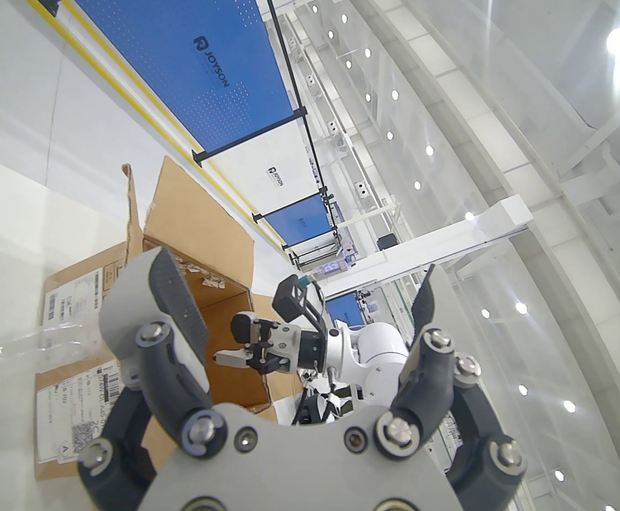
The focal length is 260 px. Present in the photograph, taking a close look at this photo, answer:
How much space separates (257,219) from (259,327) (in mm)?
3466

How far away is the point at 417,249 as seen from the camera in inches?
214.86

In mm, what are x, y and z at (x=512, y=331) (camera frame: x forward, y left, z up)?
(5545, -4310, -1627)

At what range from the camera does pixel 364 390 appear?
36.5 centimetres

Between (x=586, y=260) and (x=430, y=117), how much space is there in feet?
13.515

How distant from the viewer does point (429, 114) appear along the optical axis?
593.0 cm

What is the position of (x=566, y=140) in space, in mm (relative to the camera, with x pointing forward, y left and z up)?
(3994, -4115, 1848)

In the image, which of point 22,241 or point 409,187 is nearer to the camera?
point 22,241

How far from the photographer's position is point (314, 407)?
2749 millimetres

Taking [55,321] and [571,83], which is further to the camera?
[571,83]

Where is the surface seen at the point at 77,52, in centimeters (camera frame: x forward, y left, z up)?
(135.4, 135.0, 117.5)

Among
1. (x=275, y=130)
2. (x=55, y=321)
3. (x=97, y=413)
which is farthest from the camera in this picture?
(x=275, y=130)

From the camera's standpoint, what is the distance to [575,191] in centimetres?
407.2

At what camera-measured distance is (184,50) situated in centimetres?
168.4

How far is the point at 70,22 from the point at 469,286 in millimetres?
7581

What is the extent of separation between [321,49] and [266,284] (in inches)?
313.57

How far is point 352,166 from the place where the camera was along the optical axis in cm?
720.5

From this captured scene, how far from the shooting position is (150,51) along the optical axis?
1.625 metres

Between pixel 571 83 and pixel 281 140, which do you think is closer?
pixel 281 140

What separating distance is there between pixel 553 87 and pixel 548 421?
20.206 feet

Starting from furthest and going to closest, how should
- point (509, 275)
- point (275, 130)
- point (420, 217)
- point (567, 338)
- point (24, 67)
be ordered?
point (420, 217)
point (509, 275)
point (567, 338)
point (275, 130)
point (24, 67)

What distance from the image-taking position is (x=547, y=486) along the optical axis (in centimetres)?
491.0

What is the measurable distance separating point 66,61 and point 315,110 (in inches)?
272.33
